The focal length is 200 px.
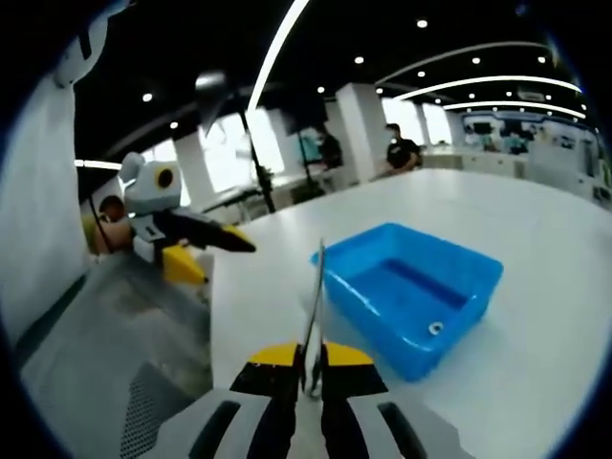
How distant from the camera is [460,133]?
152.70 inches

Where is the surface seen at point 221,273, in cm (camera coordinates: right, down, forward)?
(-17.4, 5.9, 37.2)

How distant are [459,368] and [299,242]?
35.8 cm

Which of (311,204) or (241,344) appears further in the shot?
(311,204)

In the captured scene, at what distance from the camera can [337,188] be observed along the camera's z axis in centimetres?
237.5

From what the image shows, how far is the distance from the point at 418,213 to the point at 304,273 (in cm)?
29.2

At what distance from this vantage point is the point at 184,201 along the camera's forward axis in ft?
11.48

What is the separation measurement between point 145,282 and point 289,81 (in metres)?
4.02

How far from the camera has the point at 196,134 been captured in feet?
10.48

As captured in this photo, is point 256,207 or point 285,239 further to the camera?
point 256,207

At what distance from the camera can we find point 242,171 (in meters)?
0.85

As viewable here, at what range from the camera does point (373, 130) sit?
333.3 centimetres

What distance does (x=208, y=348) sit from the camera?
0.688 feet

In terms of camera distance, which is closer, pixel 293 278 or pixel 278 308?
pixel 278 308

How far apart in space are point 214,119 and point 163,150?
12.146ft

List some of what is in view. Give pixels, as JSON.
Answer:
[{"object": "tweezers", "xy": [315, 296]}]

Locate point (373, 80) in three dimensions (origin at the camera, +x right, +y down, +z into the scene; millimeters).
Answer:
(1314, -3340, 2978)

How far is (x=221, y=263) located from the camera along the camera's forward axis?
42.3 cm
